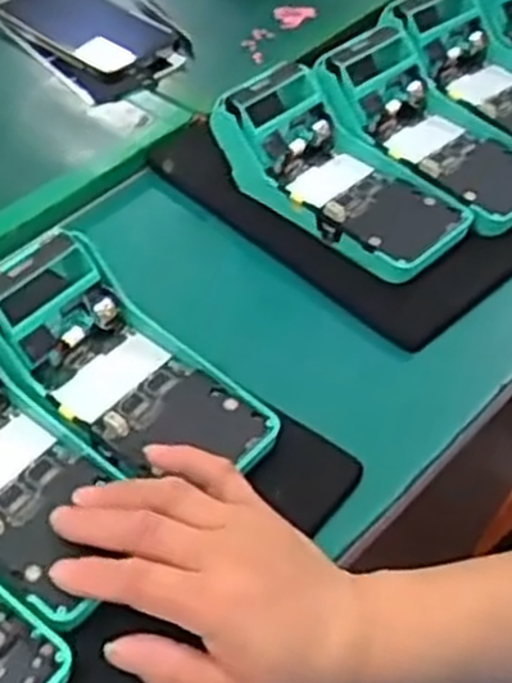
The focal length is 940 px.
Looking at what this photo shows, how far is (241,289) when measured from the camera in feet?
1.91

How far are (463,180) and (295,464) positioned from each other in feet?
0.76

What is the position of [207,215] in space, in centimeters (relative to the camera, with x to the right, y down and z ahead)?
(-3.4, -8.7, 64.5)

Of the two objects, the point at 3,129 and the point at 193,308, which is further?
the point at 3,129

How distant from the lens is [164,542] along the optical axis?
41.8cm

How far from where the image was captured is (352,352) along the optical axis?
546 mm

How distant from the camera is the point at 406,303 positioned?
565 mm

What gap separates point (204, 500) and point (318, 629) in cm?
7.5

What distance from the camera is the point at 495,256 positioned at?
1.924 ft

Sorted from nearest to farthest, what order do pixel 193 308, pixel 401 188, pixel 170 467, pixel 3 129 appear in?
1. pixel 170 467
2. pixel 193 308
3. pixel 401 188
4. pixel 3 129

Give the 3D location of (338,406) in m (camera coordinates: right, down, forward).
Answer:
(0.044, 0.035, 0.519)

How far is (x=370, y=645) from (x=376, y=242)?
0.827 ft

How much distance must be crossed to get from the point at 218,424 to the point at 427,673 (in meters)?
0.16

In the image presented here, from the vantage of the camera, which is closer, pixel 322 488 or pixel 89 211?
pixel 322 488

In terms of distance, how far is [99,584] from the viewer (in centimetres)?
41.3

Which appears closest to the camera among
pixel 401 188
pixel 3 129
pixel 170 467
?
pixel 170 467

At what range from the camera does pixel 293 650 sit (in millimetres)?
403

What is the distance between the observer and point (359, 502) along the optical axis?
48.0 centimetres

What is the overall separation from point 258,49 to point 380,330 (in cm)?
30.6

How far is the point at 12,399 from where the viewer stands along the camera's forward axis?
0.50 meters

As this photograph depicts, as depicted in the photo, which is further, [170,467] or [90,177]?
[90,177]

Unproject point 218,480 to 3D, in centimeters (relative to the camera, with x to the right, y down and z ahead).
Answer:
(-1.8, 6.5, 44.6)

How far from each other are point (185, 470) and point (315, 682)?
10.9 cm
